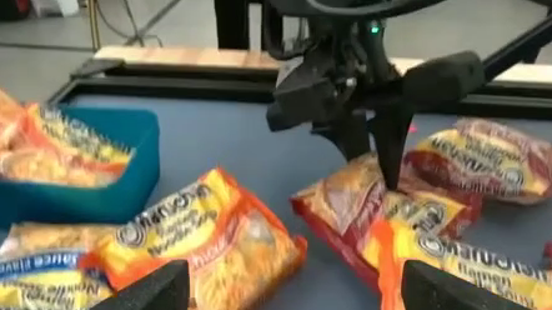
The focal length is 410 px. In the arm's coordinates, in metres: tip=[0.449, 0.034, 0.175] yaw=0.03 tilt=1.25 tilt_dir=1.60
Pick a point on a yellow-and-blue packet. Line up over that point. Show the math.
Yellow-and-blue packet: pixel (34, 290)
Spot straight below the gripper: below the image
Offset right in the image ≈ -0.170 m
Offset up in the image ≈ 0.110 m
Image right, in the arm's axes = (cos(yaw), sin(yaw)) = (cos(0.03), sin(0.03)) = (1.000, 0.030)
Image up, in the arm's axes = (-sin(yaw), cos(yaw)) = (-0.030, 1.000)
Move = offset right × image right + offset up × image up = -0.170 × (1.000, 0.030) + 0.110 × (-0.030, 1.000) = (-0.173, 0.105) m
Target = tip + move = (0.449, 0.034) + (-0.173, 0.105) = (0.276, 0.139) m
Distance to move = √((-0.173)² + 0.105²) = 0.202 m
Already lined up (within 0.02 m)? 0.202 ≥ 0.02, so no
